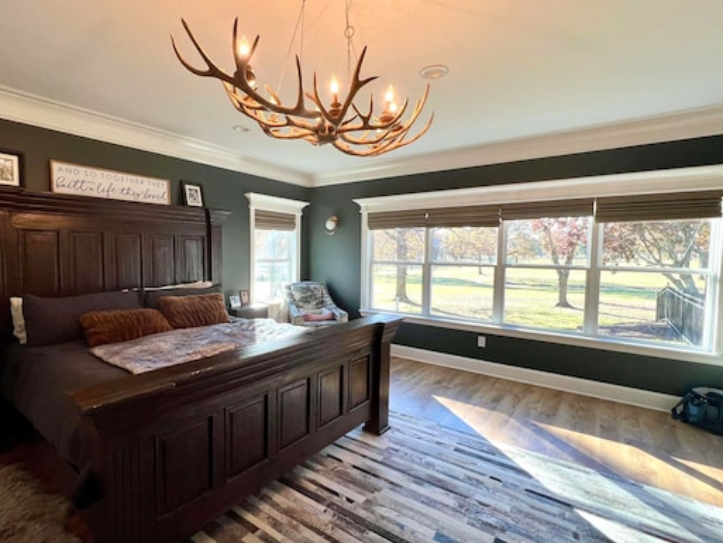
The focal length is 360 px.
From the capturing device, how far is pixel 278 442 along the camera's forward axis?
2.07m

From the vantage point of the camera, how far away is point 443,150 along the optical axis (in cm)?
439

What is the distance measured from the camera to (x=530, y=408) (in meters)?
3.53

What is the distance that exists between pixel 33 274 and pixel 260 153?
2.61 m

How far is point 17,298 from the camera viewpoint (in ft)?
8.40

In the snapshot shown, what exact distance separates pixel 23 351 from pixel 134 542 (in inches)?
71.6

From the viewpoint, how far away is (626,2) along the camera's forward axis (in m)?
1.86

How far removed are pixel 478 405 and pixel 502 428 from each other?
42 cm

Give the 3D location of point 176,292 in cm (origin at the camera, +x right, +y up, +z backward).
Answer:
(-183, -21, -334)

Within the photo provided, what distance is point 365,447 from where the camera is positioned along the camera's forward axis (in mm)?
2696

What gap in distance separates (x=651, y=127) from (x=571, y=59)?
1.72 meters

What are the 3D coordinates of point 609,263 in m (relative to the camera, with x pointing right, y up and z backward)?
(2.48, 0.08, -3.90)

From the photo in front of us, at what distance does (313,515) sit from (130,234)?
2.96m

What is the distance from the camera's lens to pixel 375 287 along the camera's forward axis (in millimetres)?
5289

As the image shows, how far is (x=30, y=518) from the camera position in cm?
175

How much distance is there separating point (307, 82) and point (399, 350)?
3579mm

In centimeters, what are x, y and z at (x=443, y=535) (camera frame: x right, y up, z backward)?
(41, -136, -190)

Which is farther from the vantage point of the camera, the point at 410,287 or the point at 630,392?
the point at 410,287

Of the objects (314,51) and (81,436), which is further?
(314,51)

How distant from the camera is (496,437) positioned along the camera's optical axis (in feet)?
9.65

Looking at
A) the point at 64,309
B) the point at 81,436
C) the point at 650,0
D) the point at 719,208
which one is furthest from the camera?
the point at 719,208

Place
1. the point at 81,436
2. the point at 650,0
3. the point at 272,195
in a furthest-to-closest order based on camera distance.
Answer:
the point at 272,195
the point at 650,0
the point at 81,436

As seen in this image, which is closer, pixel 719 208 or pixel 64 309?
pixel 64 309
